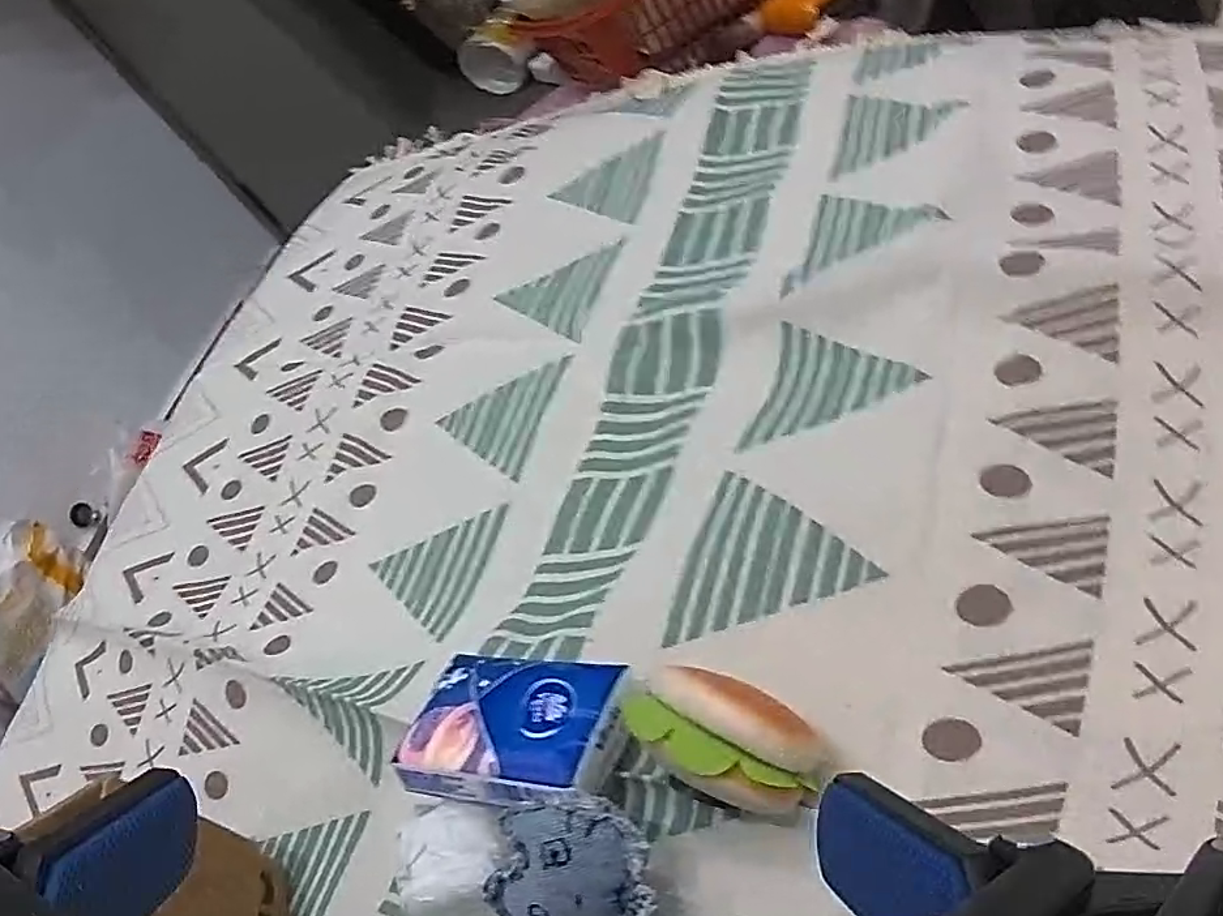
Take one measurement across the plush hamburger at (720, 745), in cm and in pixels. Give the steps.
Physical size ≈ 3.2 cm
Edge pixels: (696, 788), (754, 686)
Size in the image = √((754 − 696)² + (788 − 686)²) = 117 px
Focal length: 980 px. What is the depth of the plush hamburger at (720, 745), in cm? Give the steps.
Depth = focal length × physical size ÷ size in the image = 980 × 3.2 ÷ 117 = 26.8 cm
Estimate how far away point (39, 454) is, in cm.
145.7
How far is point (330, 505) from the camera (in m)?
0.52
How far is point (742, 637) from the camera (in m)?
0.32
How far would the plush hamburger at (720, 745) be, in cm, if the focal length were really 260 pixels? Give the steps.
Depth = focal length × physical size ÷ size in the image = 260 × 3.2 ÷ 117 = 7.1 cm
